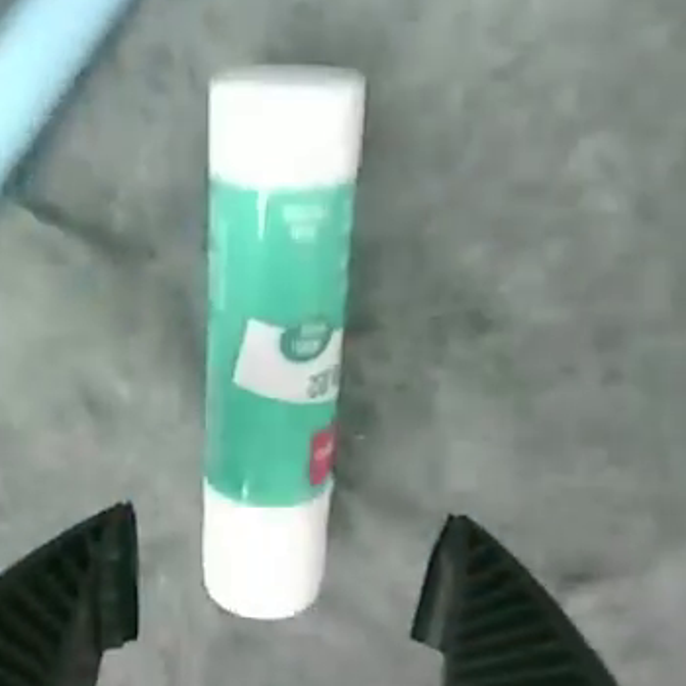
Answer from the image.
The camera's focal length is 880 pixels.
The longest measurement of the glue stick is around 3 inches.
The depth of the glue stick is 5 inches.
